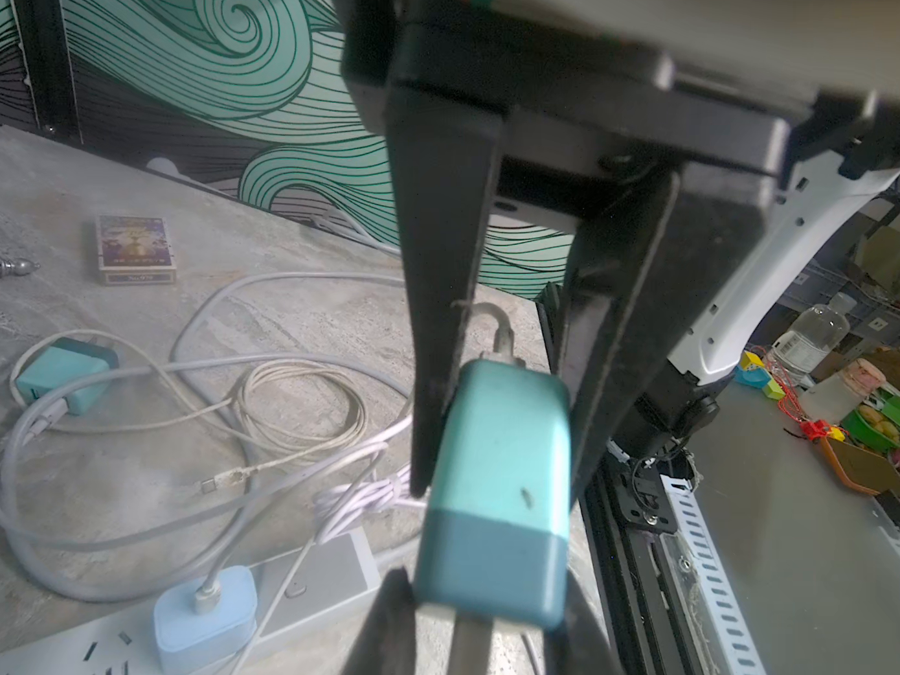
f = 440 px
Prompt: I'd like to know the width of the blue charger @ 492,560. Tell me briefly.
Response: About 2.8cm across.

Prompt: Which is more close to camera, the power strip @ 90,671 or the blue charger @ 492,560? Tell me briefly.
Response: The blue charger, it seems.

Prompt: what's the real distance the blue charger @ 492,560 to the power strip @ 90,671
Answer in a sentence.
Response: That's roughly 26.5cm.

